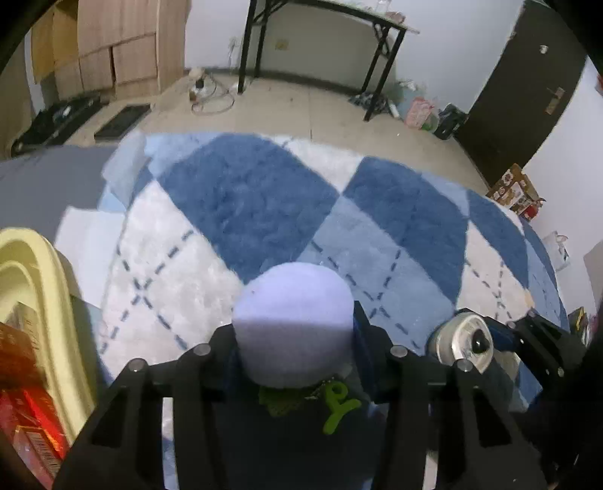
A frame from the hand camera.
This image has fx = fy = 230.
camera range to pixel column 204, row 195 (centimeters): 14.9
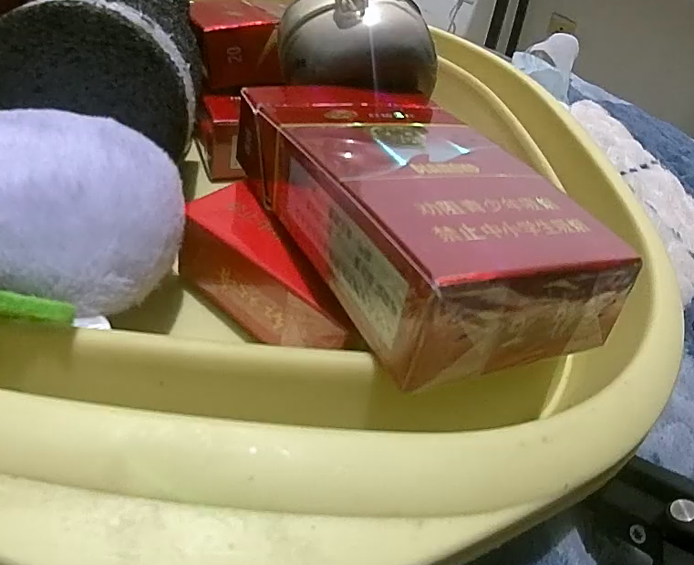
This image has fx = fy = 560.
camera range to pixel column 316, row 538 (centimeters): 6.7
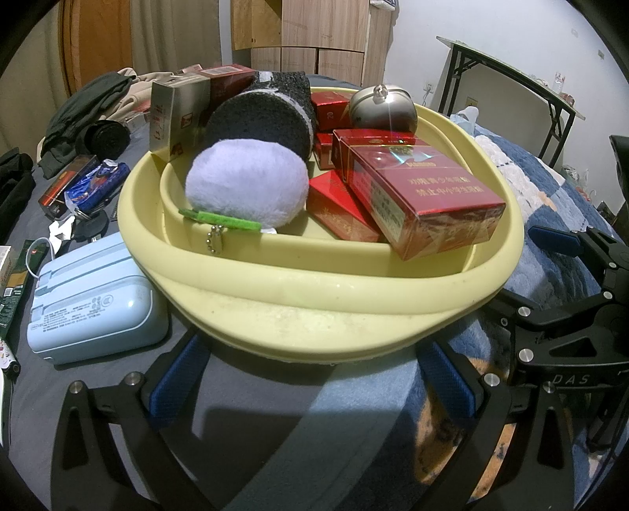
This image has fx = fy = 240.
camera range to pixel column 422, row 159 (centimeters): 10.2
